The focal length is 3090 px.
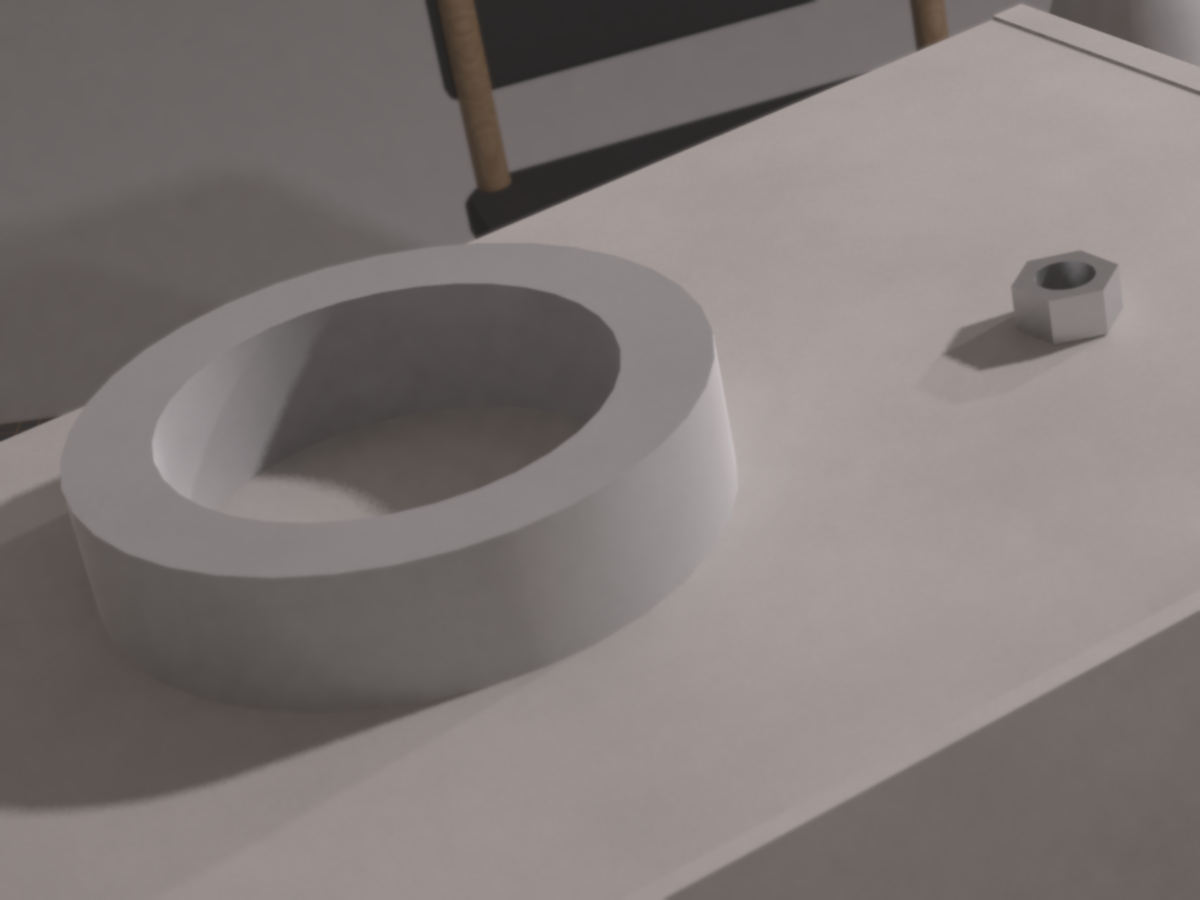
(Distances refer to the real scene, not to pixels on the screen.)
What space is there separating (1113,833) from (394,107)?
3476mm

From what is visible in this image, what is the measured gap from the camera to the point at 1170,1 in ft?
3.34

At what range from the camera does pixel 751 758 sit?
43.0 cm

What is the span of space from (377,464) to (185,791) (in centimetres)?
9.2

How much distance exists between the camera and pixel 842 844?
42.0cm

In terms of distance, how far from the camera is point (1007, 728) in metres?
0.43

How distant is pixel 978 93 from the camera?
612 mm

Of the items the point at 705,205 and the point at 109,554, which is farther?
the point at 705,205

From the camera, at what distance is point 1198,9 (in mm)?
1022

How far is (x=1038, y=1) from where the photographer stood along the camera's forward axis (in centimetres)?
380.5

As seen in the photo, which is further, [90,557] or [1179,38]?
[1179,38]

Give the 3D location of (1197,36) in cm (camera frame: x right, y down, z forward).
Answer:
(19.8, -13.7, 102.3)

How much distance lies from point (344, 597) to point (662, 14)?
204.0cm

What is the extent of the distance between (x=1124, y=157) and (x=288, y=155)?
10.745ft

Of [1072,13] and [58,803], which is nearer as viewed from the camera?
[58,803]

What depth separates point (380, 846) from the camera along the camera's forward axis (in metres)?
0.43

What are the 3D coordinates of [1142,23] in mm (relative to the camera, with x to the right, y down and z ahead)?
(179, -140, 1018)
